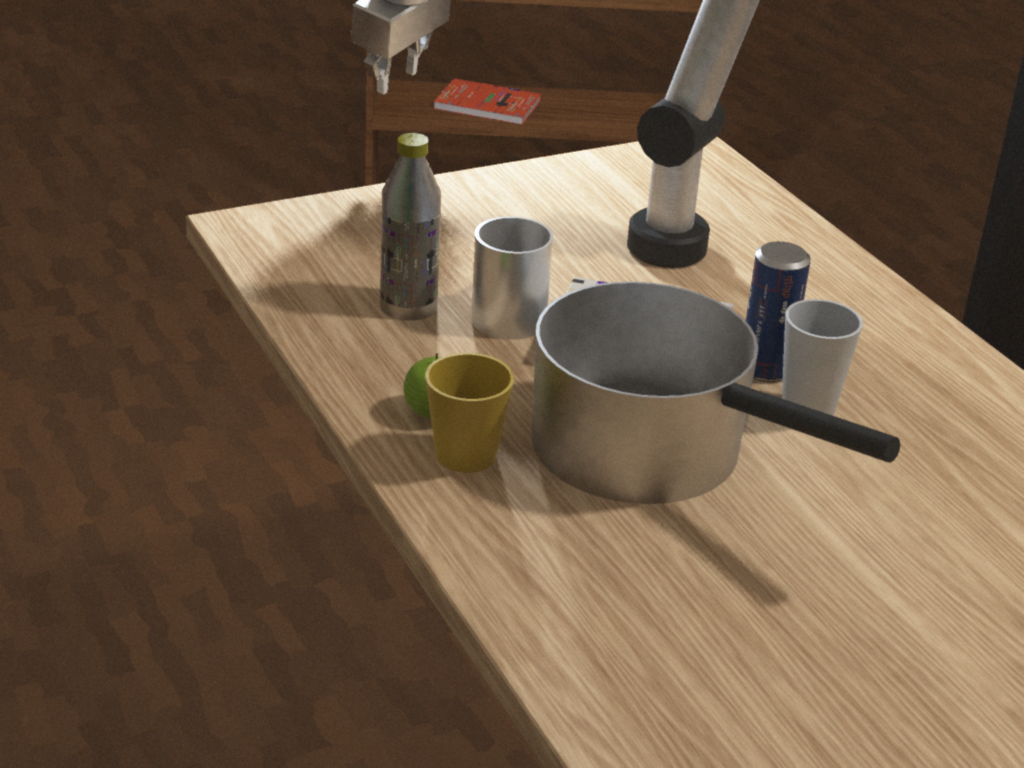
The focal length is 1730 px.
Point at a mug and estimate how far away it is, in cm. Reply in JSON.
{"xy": [510, 276], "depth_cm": 171.7}
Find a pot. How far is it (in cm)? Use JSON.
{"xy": [657, 361], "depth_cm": 167.6}
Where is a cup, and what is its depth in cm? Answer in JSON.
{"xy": [468, 420], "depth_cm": 151.8}
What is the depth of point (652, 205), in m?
1.893
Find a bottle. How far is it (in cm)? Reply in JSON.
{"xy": [410, 234], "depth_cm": 172.3}
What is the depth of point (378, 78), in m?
1.979
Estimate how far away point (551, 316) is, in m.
1.597
